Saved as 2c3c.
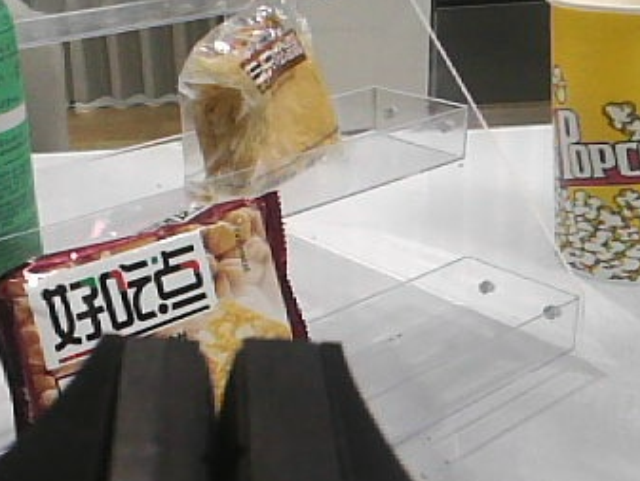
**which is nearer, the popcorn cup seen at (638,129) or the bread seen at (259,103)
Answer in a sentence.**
The popcorn cup seen at (638,129) and the bread seen at (259,103) differ in depth, and the closer of them is the bread.

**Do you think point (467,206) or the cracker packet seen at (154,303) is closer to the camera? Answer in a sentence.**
Measured from the camera, the closer of point (467,206) and the cracker packet seen at (154,303) is the cracker packet seen at (154,303).

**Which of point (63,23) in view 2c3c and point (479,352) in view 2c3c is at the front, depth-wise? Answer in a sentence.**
Checking point (63,23) in view 2c3c against point (479,352) in view 2c3c, the one with less depth is point (63,23) in view 2c3c.

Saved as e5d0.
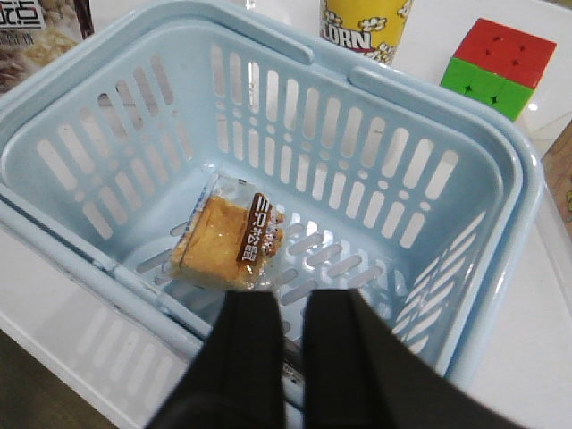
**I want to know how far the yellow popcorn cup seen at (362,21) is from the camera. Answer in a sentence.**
The yellow popcorn cup seen at (362,21) lies at roughly 45.5 centimetres from the camera.

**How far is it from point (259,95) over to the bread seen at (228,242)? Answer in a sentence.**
The Euclidean distance from point (259,95) to the bread seen at (228,242) measures 13.0 centimetres.

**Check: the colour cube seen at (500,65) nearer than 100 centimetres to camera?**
Yes.

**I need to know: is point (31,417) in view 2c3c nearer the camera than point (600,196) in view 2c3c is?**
Yes.

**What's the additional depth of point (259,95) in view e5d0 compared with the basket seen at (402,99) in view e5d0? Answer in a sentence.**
The distance from the camera to point (259,95) in view e5d0 minus the distance to the basket seen at (402,99) in view e5d0 comes out to 7.3 centimetres.

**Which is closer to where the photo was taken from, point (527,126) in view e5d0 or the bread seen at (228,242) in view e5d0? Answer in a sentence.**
Of point (527,126) in view e5d0 and the bread seen at (228,242) in view e5d0, the lower depth value goes to the bread seen at (228,242) in view e5d0.

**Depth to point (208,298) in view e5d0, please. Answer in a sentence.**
Point (208,298) in view e5d0 lies at roughly 40.0 centimetres from the camera.

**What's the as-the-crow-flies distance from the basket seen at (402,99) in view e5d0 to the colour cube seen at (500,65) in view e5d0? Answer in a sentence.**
The distance of the basket seen at (402,99) in view e5d0 from the colour cube seen at (500,65) in view e5d0 is about 21.5 centimetres.

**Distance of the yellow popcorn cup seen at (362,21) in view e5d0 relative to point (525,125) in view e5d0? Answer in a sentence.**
The segment joining point (525,125) in view e5d0 and the yellow popcorn cup seen at (362,21) in view e5d0 has a length of 23.9 centimetres.

